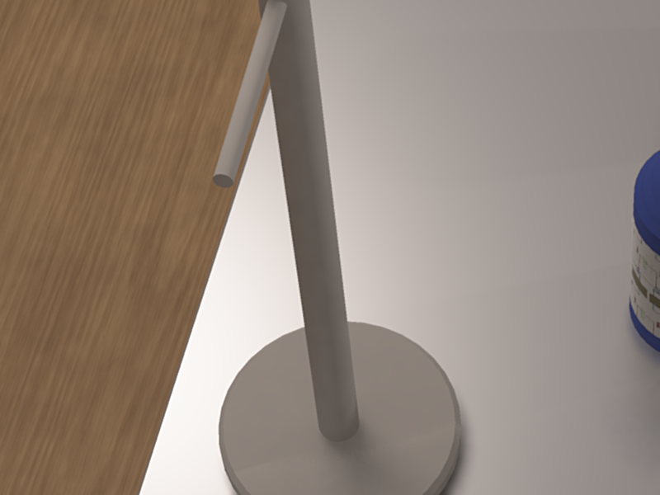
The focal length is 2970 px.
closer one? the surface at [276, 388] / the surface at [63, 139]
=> the surface at [276, 388]
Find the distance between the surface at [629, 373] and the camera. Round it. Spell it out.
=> one hundred fifty-nine centimetres
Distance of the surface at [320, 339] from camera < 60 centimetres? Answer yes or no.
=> no
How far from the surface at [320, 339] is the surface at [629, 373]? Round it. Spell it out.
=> twenty centimetres
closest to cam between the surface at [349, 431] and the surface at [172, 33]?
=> the surface at [349, 431]
